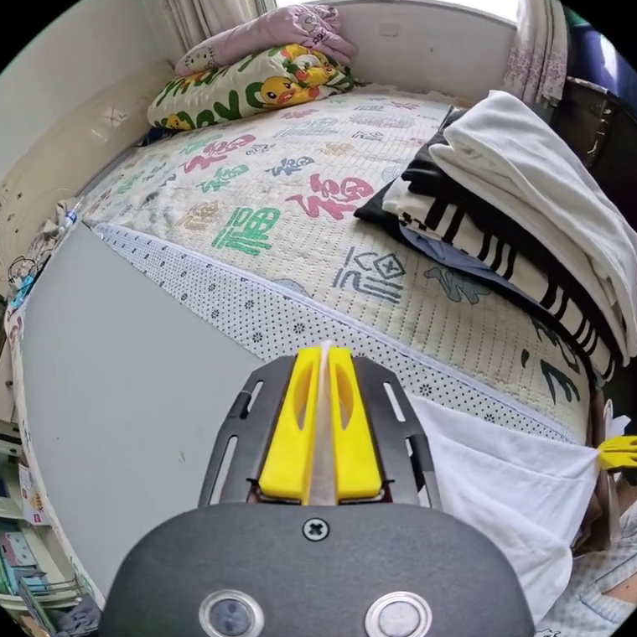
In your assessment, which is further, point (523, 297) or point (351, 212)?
point (351, 212)

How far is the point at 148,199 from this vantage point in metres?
0.654

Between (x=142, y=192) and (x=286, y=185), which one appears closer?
(x=286, y=185)

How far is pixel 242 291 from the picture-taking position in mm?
356

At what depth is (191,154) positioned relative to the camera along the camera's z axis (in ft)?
2.617

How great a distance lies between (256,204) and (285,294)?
0.271 metres

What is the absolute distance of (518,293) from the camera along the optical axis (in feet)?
0.935

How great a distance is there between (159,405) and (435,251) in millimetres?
473

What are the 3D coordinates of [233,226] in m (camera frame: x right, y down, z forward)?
(-0.175, -0.194, 0.456)

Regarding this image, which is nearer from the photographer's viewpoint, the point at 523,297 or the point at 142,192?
the point at 523,297

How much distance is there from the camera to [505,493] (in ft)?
0.528

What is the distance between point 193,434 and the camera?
0.251 m

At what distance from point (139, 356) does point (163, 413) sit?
0.123 metres

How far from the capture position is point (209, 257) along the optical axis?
421 mm

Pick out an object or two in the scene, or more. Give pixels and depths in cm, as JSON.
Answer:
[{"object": "grey sheet", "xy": [119, 371], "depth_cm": 32.1}, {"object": "white short sleeve shirt", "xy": [504, 479], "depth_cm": 17.3}, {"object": "patterned quilt", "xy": [320, 211], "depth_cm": 43.2}]

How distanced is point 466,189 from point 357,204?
0.214 meters

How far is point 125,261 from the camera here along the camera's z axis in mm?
483

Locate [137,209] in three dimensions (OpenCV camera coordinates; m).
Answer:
(-0.635, -0.403, 0.647)
